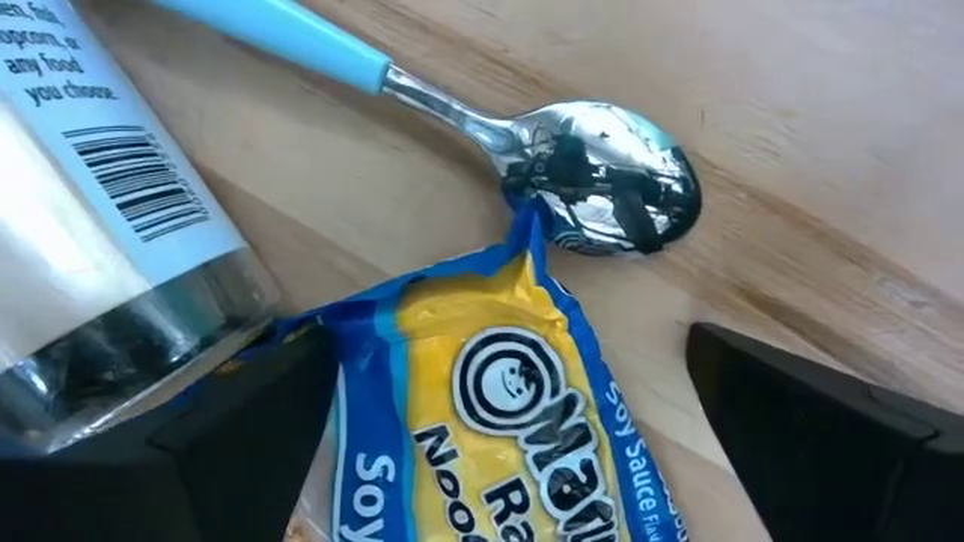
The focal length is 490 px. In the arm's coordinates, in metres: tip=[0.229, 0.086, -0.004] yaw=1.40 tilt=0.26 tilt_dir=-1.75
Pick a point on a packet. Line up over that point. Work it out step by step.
Packet: at (497, 407)
Where the gripper would land: (526, 351)
Error right in the picture ≈ -0.002 m
Error up in the picture ≈ 0.001 m
Picture right, in the arm's axes = (cos(yaw), sin(yaw)) = (cos(1.40), sin(1.40)) = (0.170, 0.985)
Picture up, in the arm's axes = (-sin(yaw), cos(yaw)) = (-0.985, 0.170)
Move = error right × picture right + error up × picture up = -0.002 × (0.170, 0.985) + 0.001 × (-0.985, 0.170) = (-0.001, -0.002) m
Goal = tip + move = (0.229, 0.086) + (-0.001, -0.002) = (0.228, 0.084) m
Distance to move = √((-0.001)² + (-0.002)²) = 0.002 m
Lined up to begin with (within 0.02 m)? 0.002 < 0.02, so yes
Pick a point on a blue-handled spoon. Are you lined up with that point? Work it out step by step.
Blue-handled spoon: at (604, 158)
Where the gripper would land: (526, 351)
Error right in the picture ≈ 0.013 m
Error up in the picture ≈ 0.043 m
Picture right, in the arm's axes = (cos(yaw), sin(yaw)) = (cos(1.40), sin(1.40)) = (0.170, 0.985)
Picture up, in the arm's axes = (-sin(yaw), cos(yaw)) = (-0.985, 0.170)
Move = error right × picture right + error up × picture up = 0.013 × (0.170, 0.985) + 0.043 × (-0.985, 0.170) = (-0.040, 0.020) m
Goal = tip + move = (0.229, 0.086) + (-0.040, 0.020) = (0.189, 0.106) m
Distance to move = √((-0.040)² + 0.020²) = 0.045 m
Lined up (within 0.02 m)? 0.045 ≥ 0.02, so no
